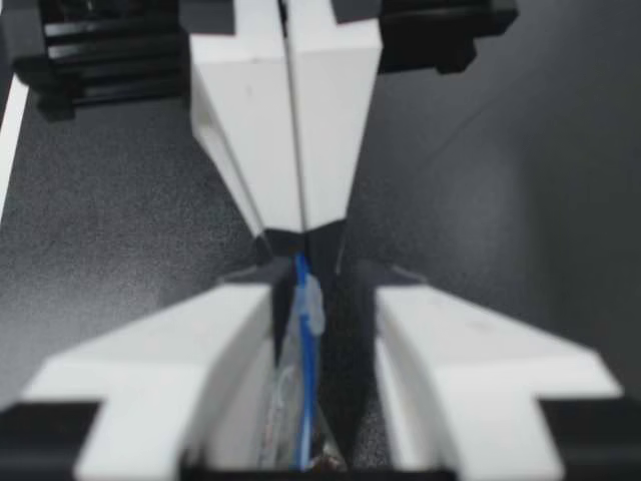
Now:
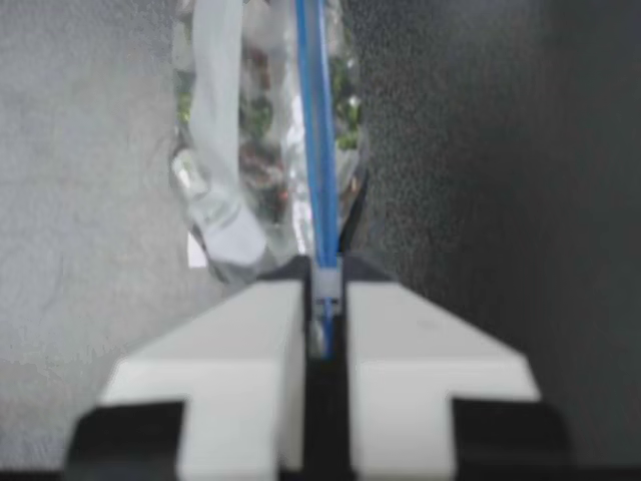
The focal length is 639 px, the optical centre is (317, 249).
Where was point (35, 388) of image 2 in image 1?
out of view
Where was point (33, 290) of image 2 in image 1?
out of view
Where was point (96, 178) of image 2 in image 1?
out of view
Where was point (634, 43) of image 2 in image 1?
out of view
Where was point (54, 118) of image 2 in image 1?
out of view
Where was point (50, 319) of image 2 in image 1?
out of view
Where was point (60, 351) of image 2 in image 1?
out of view
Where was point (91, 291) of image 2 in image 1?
out of view
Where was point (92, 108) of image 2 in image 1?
out of view
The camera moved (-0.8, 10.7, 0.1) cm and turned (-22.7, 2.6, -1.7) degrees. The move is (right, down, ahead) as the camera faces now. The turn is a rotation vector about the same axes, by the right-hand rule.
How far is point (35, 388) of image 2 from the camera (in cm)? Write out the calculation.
Same point in image 1: out of view, so can't triangulate
Estimated depth ≈ 21.7 cm
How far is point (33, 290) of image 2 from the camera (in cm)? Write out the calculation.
Same point in image 1: out of view, so can't triangulate
Estimated depth ≈ 22.0 cm
